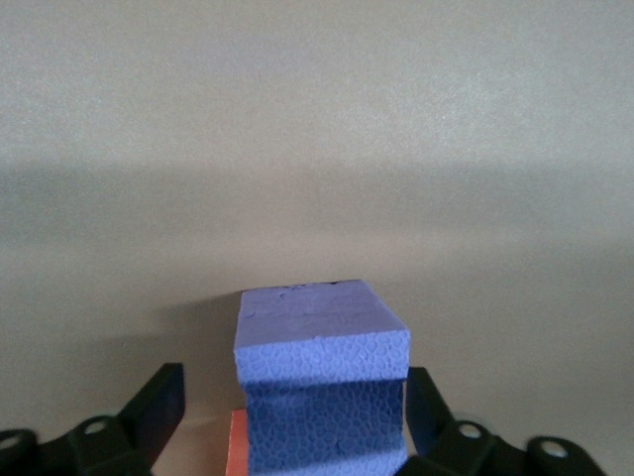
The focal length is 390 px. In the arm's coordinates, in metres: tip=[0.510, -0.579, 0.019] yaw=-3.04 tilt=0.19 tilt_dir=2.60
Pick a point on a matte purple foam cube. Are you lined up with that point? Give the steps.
Matte purple foam cube: at (322, 349)
Spot straight below the gripper: (296, 387)
Offset right in the picture ~ 0.007 m
Offset up in the picture ~ 0.035 m
Picture right, in the arm's axes = (cos(yaw), sin(yaw)) = (cos(-3.04), sin(-3.04)) = (-0.995, -0.101)
Picture up, in the arm's axes = (-sin(yaw), cos(yaw)) = (0.101, -0.995)
Move = offset right * picture right + offset up * picture up = 0.007 * (-0.995, -0.101) + 0.035 * (0.101, -0.995) = (-0.003, -0.036) m
Goal = tip + move = (0.510, -0.579) + (-0.003, -0.036) = (0.507, -0.615) m
Length of the move = sqrt((-0.003)**2 + (-0.036)**2) = 0.036 m
Lined up (within 0.02 m)? 0.036 >= 0.02, so no
